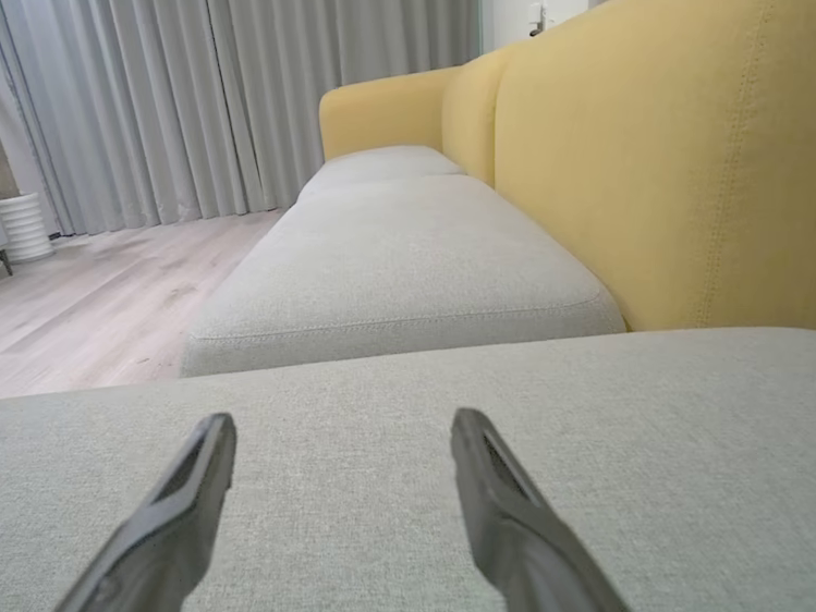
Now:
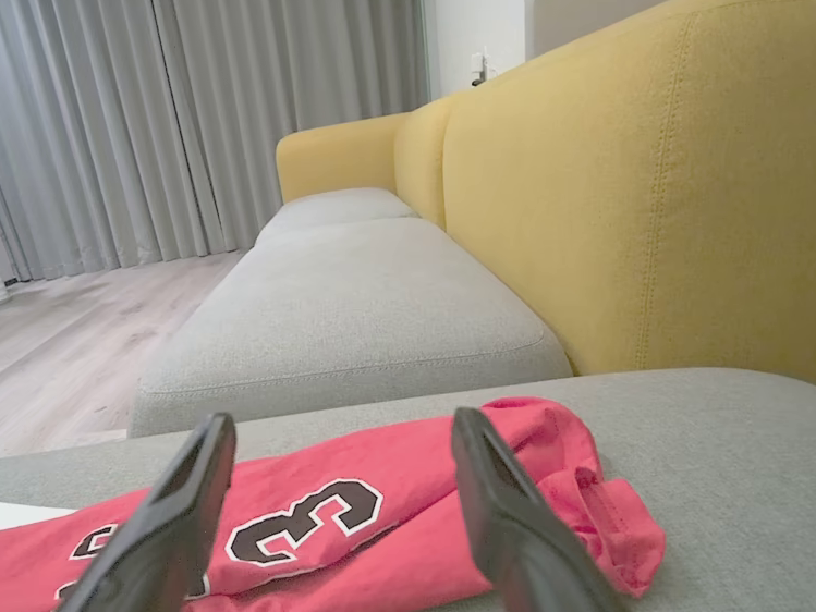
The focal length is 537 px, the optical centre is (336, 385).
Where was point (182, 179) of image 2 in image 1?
[223, 135]
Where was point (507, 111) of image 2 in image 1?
[570, 59]
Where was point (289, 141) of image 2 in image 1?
[333, 95]
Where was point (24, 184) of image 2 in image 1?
[68, 138]
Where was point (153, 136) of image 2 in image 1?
[195, 90]
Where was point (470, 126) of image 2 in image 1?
[527, 78]
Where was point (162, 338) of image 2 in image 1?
[202, 294]
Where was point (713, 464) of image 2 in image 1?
[783, 415]
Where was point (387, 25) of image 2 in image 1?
out of view
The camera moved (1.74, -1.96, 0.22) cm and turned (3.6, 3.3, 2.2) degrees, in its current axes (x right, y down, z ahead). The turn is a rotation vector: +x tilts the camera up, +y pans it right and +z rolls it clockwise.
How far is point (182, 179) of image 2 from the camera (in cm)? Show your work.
In image 1: (223, 135)
Lens distortion: small
Corrected for the turn = (223, 135) rotated by (-3.6, -3.3, -2.2) degrees = (185, 177)
Disparity in x = 185 − 182 = 3 px, too small to triangulate
Depth by eye ≈ 351.6 cm
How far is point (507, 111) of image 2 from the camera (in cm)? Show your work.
In image 1: (570, 59)
Lens distortion: small
Corrected for the turn = (570, 59) rotated by (-3.6, -3.3, -2.2) degrees = (515, 102)
Disparity in y = 102 − 111 = -9 px, too small to triangulate
Depth by eye ≈ 89.4 cm
